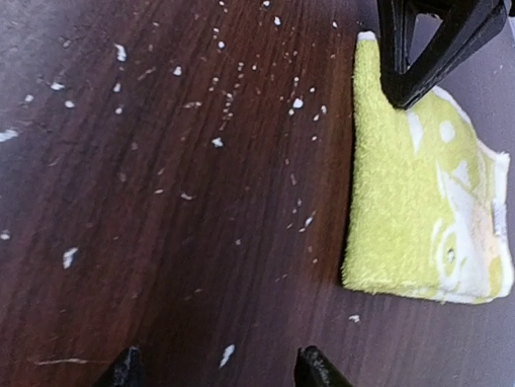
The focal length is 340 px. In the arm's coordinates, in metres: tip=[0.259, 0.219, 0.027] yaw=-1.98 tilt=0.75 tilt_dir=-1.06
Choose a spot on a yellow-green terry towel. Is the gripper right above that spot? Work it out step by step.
Yellow-green terry towel: at (427, 238)
Going straight down, the gripper lands at: (195, 349)
Gap right in the picture ≈ 0.115 m
Gap up in the picture ≈ 0.032 m
Picture right, in the arm's axes = (cos(yaw), sin(yaw)) = (cos(-1.98), sin(-1.98)) = (-0.398, -0.917)
Picture up, in the arm's axes = (-sin(yaw), cos(yaw)) = (0.917, -0.398)
Move = gap right × picture right + gap up × picture up = 0.115 × (-0.398, -0.917) + 0.032 × (0.917, -0.398) = (-0.016, -0.118) m
Target = tip + move = (0.259, 0.219) + (-0.016, -0.118) = (0.243, 0.101) m
Distance to move = √((-0.016)² + (-0.118)²) = 0.119 m
Lined up (within 0.02 m)? 0.119 ≥ 0.02, so no
